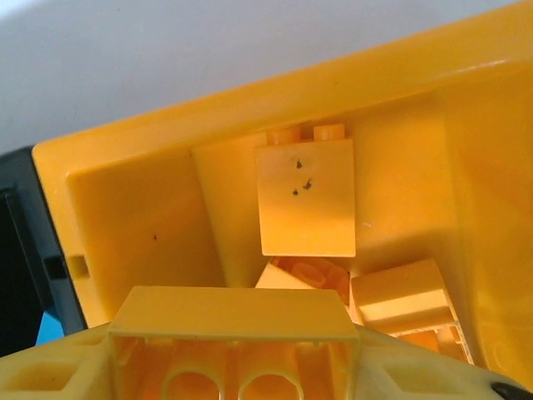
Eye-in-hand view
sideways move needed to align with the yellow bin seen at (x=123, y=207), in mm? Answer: 33 millimetres left.
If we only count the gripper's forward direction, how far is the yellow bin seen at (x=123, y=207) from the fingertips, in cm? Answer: ~3 centimetres.
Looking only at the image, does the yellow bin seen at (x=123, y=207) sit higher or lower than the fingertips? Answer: Higher.
